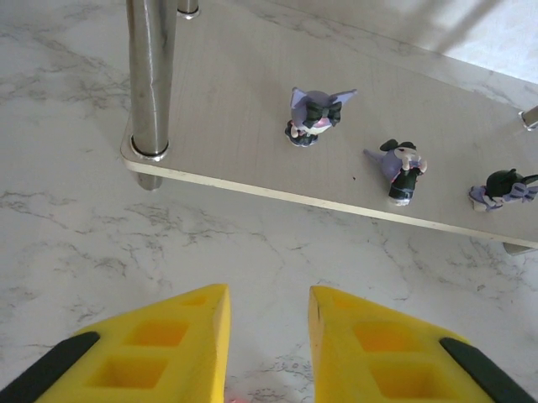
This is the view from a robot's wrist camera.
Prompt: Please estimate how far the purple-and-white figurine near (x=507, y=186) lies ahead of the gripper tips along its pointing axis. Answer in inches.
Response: 8.3 inches

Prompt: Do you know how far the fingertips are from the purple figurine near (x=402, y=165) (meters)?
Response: 0.234 meters

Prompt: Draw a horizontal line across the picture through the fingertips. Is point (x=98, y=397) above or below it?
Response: below

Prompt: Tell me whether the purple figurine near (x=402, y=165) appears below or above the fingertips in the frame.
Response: above

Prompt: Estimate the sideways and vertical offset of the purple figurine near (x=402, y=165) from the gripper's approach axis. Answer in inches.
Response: right: 4.5 inches; down: 1.7 inches

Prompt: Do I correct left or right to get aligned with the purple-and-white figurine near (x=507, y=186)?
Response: right

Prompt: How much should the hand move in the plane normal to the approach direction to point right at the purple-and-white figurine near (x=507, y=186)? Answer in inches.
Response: right: 8.7 inches; down: 2.7 inches

